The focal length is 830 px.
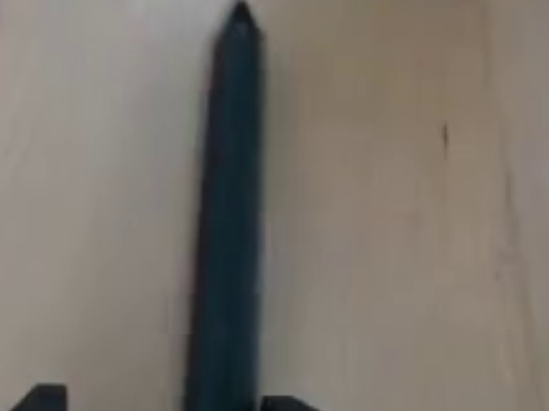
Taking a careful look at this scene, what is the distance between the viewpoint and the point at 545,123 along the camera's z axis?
0.143 meters

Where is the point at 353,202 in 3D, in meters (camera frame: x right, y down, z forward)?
(0.011, 0.000, 0.125)

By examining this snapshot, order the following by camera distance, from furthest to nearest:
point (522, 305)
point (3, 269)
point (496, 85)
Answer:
point (496, 85), point (522, 305), point (3, 269)

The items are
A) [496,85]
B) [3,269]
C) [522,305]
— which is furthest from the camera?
[496,85]

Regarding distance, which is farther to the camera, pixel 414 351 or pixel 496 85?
pixel 496 85

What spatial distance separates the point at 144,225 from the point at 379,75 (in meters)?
0.052

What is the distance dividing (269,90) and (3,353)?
2.47 inches

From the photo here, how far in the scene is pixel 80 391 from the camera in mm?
93

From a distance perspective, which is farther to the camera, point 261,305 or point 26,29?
point 26,29

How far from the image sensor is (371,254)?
11.9 cm

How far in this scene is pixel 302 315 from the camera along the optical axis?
0.109 meters

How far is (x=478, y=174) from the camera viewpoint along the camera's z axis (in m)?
0.134

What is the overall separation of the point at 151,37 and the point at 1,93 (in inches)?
1.19

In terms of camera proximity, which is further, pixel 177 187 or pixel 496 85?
pixel 496 85

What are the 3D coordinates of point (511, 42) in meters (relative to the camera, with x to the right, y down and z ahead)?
(0.038, -0.027, 0.155)

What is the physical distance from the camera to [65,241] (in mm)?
104

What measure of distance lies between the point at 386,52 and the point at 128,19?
43 millimetres

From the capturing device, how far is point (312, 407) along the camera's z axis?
0.102 metres

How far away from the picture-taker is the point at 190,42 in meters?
0.138

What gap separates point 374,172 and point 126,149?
37mm

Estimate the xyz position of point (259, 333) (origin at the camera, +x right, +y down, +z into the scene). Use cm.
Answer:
(-0.2, 1.6, 10.4)

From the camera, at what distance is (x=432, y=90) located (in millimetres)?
143
